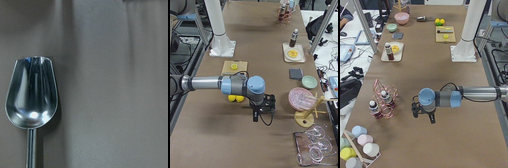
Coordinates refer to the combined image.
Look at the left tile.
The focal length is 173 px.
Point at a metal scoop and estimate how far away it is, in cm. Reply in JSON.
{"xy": [31, 94], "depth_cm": 32.9}
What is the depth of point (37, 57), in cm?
34.5
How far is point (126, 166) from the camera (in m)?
0.356
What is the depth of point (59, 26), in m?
0.365
